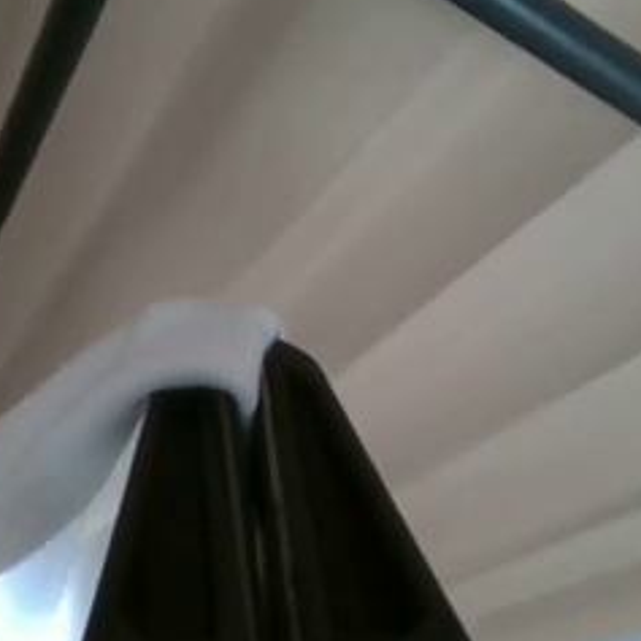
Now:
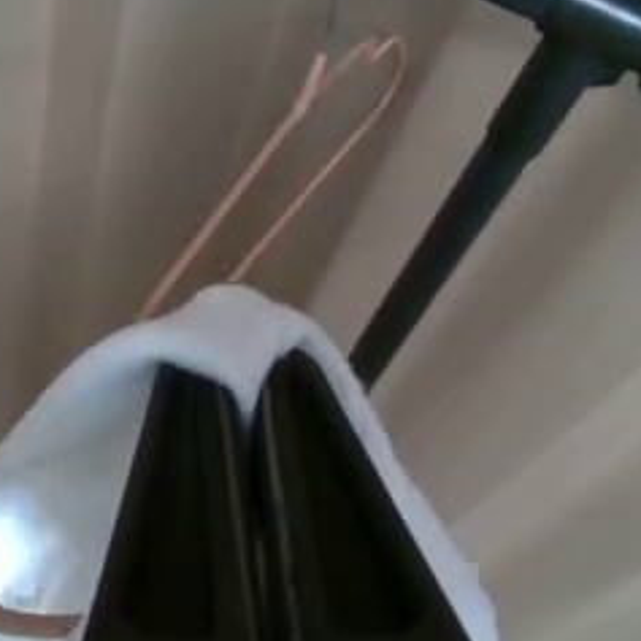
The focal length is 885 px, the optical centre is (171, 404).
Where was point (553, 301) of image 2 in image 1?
[232, 139]
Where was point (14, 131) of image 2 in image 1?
out of view
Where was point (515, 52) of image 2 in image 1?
out of view
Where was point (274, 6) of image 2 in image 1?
out of view
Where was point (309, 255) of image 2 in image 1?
out of view
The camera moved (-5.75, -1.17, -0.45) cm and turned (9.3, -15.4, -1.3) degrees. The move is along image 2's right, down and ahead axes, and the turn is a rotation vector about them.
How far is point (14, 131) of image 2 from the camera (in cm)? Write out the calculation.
Match in image 1: out of view, so can't triangulate
Depth by eye ≈ 72.4 cm
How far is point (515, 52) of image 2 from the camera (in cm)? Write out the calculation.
Match in image 1: out of view, so can't triangulate
Depth by eye ≈ 49.5 cm
